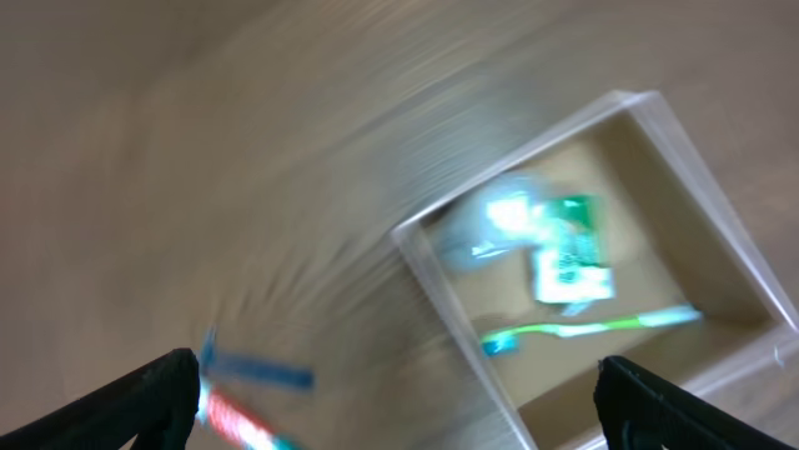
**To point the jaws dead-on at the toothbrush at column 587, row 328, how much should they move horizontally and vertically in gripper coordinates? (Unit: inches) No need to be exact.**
right by 7 inches, then down by 7 inches

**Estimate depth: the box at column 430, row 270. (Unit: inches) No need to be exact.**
approximately 15 inches

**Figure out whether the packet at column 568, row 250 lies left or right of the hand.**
right

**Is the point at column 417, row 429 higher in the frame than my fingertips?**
no

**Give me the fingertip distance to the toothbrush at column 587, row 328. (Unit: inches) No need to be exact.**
approximately 13 inches

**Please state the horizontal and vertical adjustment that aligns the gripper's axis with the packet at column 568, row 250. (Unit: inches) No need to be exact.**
right by 6 inches, then down by 4 inches

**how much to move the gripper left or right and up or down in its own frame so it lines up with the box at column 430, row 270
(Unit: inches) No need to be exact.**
right by 1 inch, then down by 5 inches

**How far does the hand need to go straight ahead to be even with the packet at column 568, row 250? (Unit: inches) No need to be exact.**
approximately 10 inches

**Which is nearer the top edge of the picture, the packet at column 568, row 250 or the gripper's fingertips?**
the packet at column 568, row 250

